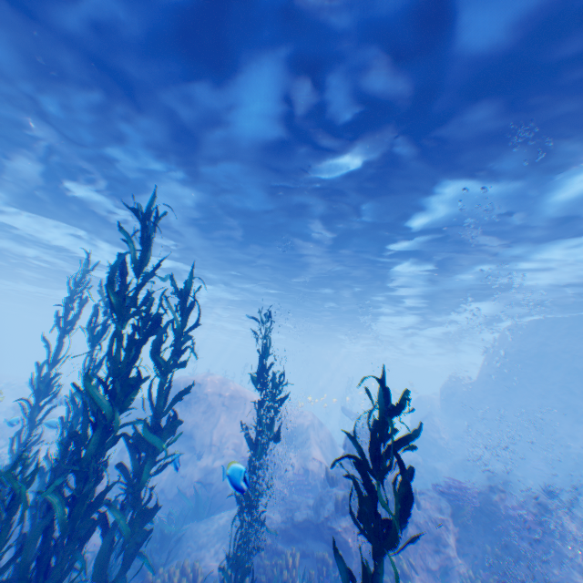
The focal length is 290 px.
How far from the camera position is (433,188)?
9.84 m

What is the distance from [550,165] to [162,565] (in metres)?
15.7

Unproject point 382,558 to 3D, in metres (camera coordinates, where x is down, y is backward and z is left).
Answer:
(2.81, -3.06, -0.95)

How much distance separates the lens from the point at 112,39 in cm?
663

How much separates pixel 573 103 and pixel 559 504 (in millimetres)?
12109

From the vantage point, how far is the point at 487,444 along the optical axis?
72.4ft

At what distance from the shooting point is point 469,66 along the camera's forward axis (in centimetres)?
616

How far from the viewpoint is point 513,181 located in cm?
908

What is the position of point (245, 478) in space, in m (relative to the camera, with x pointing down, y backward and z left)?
(3.00, -4.66, 0.74)

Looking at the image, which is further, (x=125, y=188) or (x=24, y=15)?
(x=125, y=188)

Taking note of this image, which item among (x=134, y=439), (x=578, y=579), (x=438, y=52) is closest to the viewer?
(x=134, y=439)

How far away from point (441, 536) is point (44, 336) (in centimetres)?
1295

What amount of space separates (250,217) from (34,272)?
2878cm

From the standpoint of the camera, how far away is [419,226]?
12117 mm

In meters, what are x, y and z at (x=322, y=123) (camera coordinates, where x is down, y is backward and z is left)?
(-4.61, -8.00, -0.84)

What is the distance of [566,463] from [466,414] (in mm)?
7339

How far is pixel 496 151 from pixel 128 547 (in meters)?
12.4

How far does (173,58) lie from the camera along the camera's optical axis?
686 centimetres

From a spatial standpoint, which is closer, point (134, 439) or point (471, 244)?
point (134, 439)

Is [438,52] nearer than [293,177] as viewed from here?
Yes

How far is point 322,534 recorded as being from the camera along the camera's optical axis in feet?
30.2

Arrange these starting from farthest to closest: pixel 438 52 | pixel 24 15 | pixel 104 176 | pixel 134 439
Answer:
pixel 104 176 → pixel 24 15 → pixel 438 52 → pixel 134 439

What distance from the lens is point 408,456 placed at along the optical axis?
1905cm
